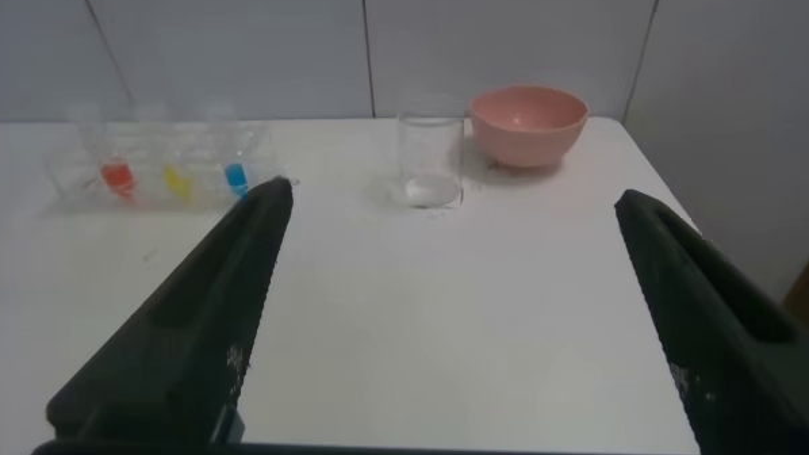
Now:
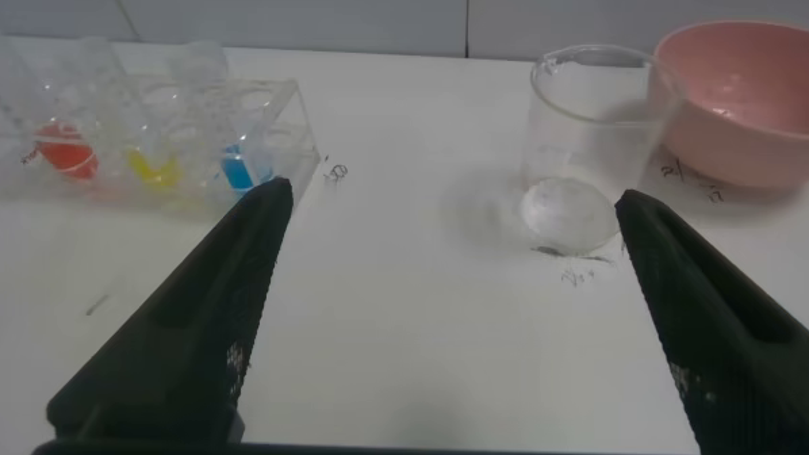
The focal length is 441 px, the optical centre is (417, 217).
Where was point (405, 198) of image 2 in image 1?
[337, 191]
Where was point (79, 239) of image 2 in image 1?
[129, 228]
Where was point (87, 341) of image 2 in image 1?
[150, 272]
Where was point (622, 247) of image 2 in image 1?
[460, 202]
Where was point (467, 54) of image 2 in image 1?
[374, 116]
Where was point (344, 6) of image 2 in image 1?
[292, 88]
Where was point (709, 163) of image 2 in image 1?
[503, 155]
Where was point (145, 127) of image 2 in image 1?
[179, 154]
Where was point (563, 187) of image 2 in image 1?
[427, 175]
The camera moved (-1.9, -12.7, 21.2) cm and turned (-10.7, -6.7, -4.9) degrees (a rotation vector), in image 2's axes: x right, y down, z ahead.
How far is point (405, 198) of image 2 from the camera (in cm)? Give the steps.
Same point in image 1: (337, 191)
Lens distortion: small
With the camera's turn undone = (337, 191) rotated by (10.7, 6.7, 4.9) degrees = (394, 103)
Disparity in y = 103 - 198 = -95 px
Pixels from centre = 103 - 217 = -114 px
Depth = (focal length * move down - pixels from centre * move ahead) / disparity = (441 * (-12.7) - (-114) * 21.2) / (-95) = (-5600.7 - (-2416.8)) / (-95) = -3183.9 / (-95) = 33.5 cm
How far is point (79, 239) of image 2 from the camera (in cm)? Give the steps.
Same point in image 1: (129, 228)
Lens distortion: small
With the camera's turn undone = (129, 228) rotated by (10.7, 6.7, 4.9) degrees = (197, 126)
Disparity in x = 197 - 79 = 118 px
Pixels from centre = 197 - 417 = -220 px
Depth = (focal length * move right - pixels from centre * move ahead) / disparity = (441 * (-1.9) - (-220) * 21.2) / 118 = (-837.9 - (-4664)) / 118 = 3826.1 / 118 = 32.4 cm
